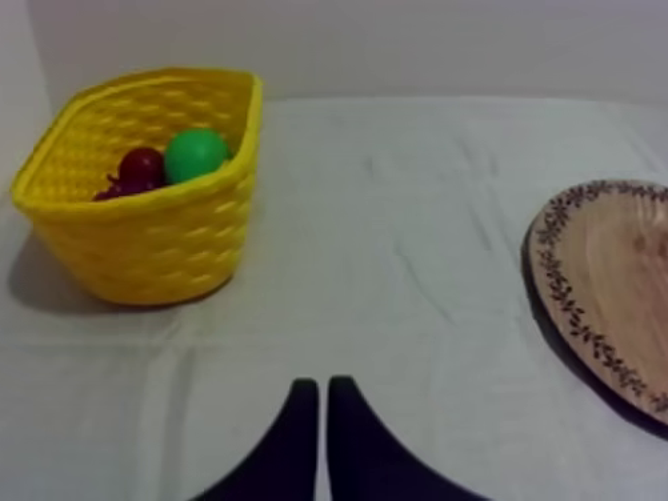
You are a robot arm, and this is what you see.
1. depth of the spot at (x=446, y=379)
12.8 inches
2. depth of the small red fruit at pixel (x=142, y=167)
17.7 inches
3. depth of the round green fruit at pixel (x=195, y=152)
17.1 inches
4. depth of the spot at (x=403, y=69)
24.9 inches
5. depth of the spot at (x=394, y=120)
23.2 inches
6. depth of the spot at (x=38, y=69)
23.6 inches
